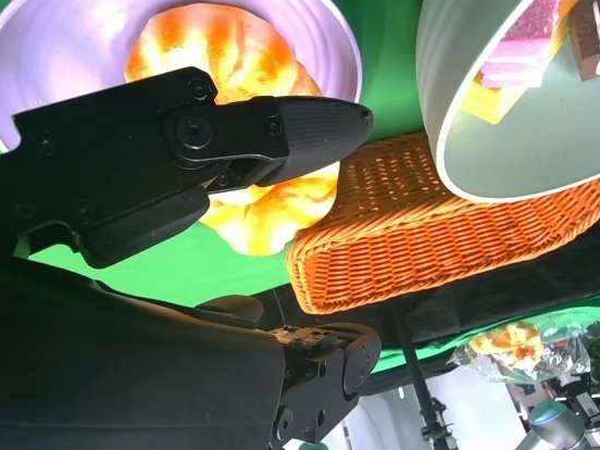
The surface at (387, 198) closer than the black stand pole at (423, 411)? Answer yes or no.
Yes

From the camera, how far is the surface at (351, 444), in cm? Tell me briefly.
It's about 184.0cm away.

between the surface at (239, 200) and the surface at (291, 289) which is further from camera
Tell me briefly.
My answer is the surface at (291, 289).

Give me the range from the camera to the surface at (427, 411). Measure in cm. Tell me briefly.
It's 78.5cm away.

What's the distance to the surface at (328, 302) from the camera position, in cm? Tell me briefly.
It's roughly 43.3cm from the lens.

Camera-to-surface at (210, 362) range, in cm? Tell me briefly.
Around 6.3cm.

